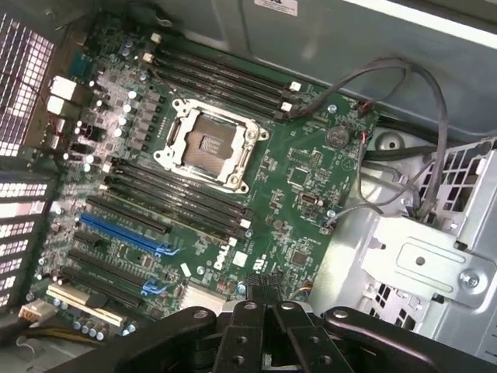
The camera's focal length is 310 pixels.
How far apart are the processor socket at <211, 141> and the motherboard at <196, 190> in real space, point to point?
Somewhere around 5.1 centimeters.
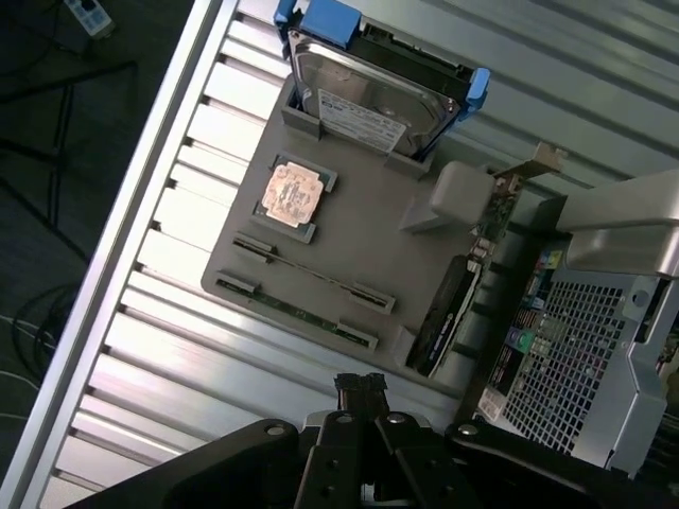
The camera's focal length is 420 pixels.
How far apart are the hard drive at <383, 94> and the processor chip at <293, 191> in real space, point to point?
Somewhere around 13.3 centimeters.
